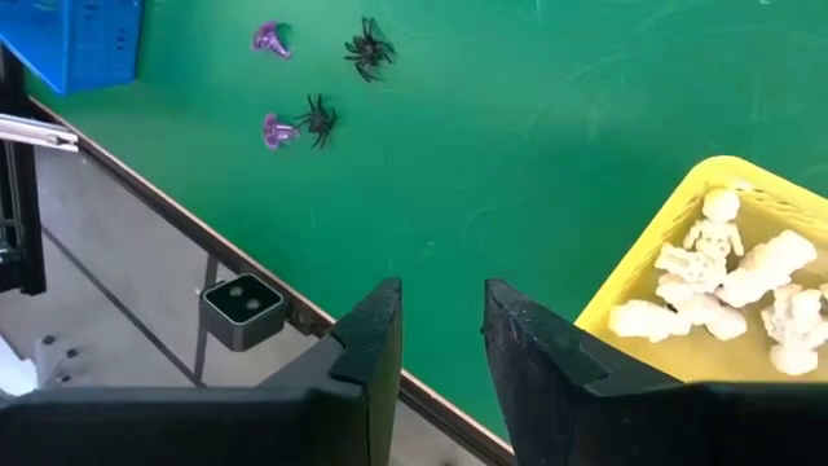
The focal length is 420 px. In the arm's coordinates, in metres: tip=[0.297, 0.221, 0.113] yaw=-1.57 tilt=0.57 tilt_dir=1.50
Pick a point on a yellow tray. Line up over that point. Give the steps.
Yellow tray: at (647, 278)
Going straight down, the gripper lands at: (564, 205)
Error right in the image ≈ 0.040 m
Error up in the image ≈ -0.026 m
Image right, in the arm's axes = (cos(yaw), sin(yaw)) = (cos(-1.57), sin(-1.57)) = (0.001, -1.000)
Image up, in the arm's axes = (-sin(yaw), cos(yaw)) = (1.000, 0.001)
Move = error right × image right + error up × image up = 0.040 × (0.001, -1.000) + (-0.026) × (1.000, 0.001) = (-0.026, -0.040) m
Goal = tip + move = (0.297, 0.221) + (-0.026, -0.040) = (0.271, 0.181) m
Distance to move = √((-0.026)² + (-0.040)²) = 0.048 m
Lined up already (within 0.02 m)? 0.048 ≥ 0.02, so no
